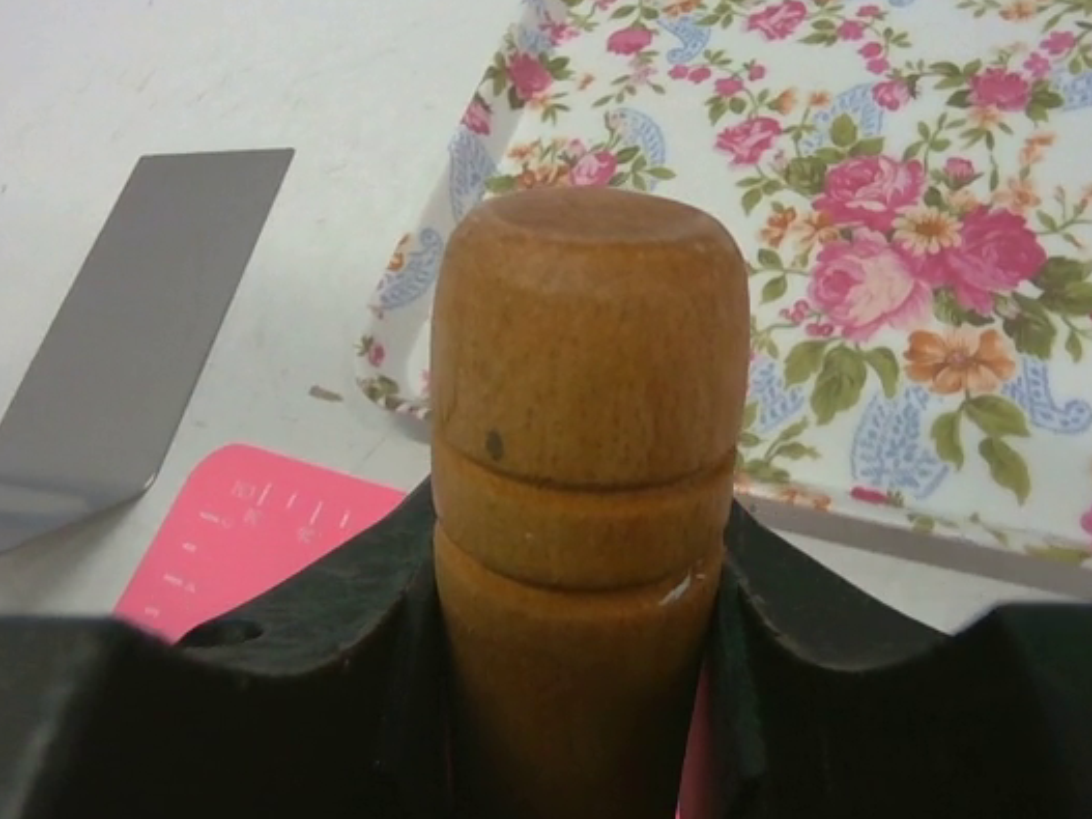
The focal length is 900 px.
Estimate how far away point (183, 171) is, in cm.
34.0
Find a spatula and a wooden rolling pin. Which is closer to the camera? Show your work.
Spatula: at (92, 419), depth: about 28.9 cm
Wooden rolling pin: at (591, 289), depth: about 7.2 cm
Depths: 7.2 < 28.9
Answer: wooden rolling pin
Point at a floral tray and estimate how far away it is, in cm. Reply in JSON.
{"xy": [1068, 129], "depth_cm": 24.6}
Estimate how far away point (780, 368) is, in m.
0.233
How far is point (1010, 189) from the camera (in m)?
0.241
